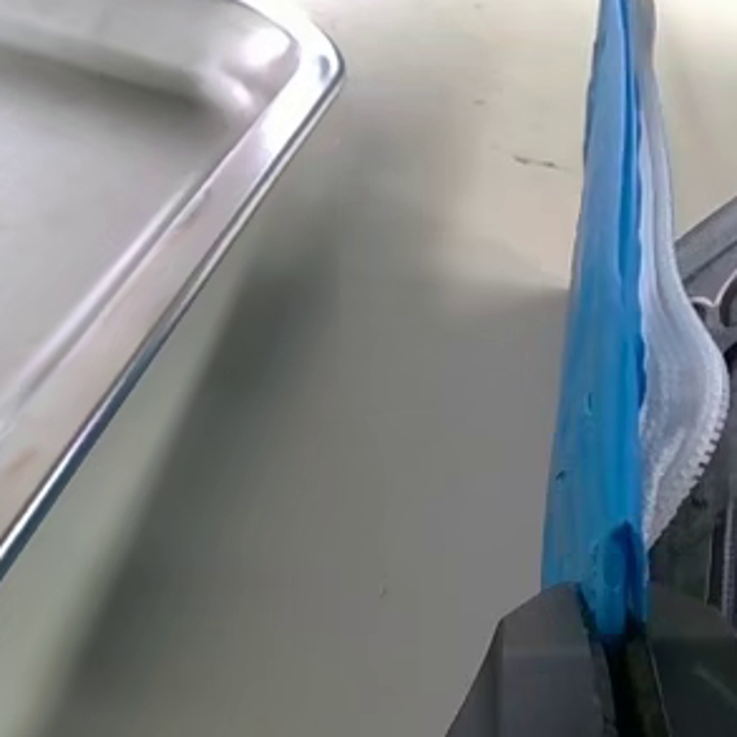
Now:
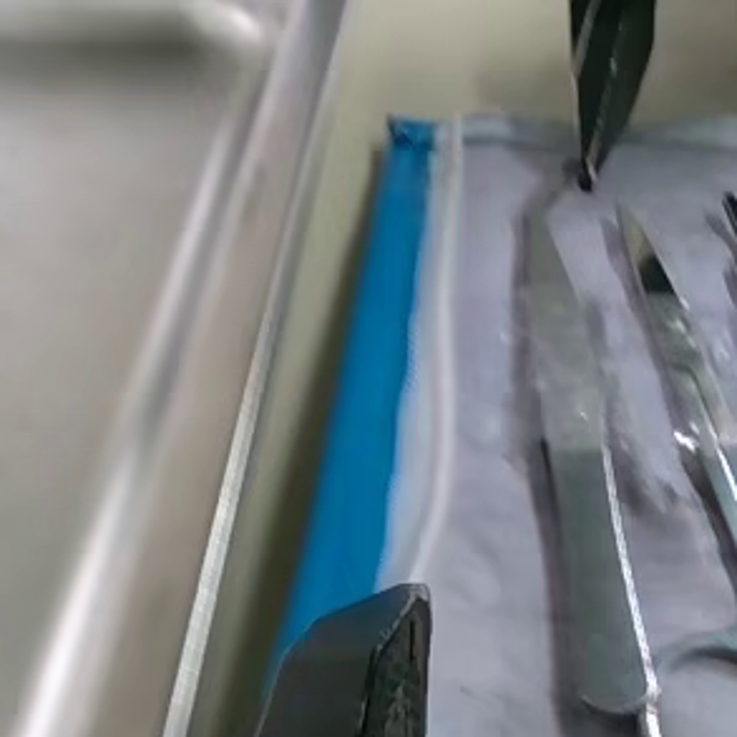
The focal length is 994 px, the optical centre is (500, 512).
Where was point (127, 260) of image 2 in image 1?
[83, 241]
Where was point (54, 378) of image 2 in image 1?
out of view
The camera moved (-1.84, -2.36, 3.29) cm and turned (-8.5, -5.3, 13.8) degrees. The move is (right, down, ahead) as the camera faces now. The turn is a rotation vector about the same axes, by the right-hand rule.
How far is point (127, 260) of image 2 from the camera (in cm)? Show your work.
Same point in image 1: (83, 241)
Lens distortion: small
With the camera's turn undone = (83, 241) rotated by (8.5, 5.3, -13.8) degrees = (101, 190)
Parallax in y = 190 - 260 = -70 px
Pixels from centre = 190 - 512 = -322 px
Depth = (focal length * move down - pixels from centre * move ahead) / parallax = (994 * (-2.36) - (-322) * 3.29) / (-70) = (-2345.84 - (-1059.38)) / (-70) = -1286.46 / (-70) = 18.4 cm
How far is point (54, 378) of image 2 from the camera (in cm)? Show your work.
Same point in image 1: out of view, so can't triangulate
Depth by eye ~ 16.6 cm
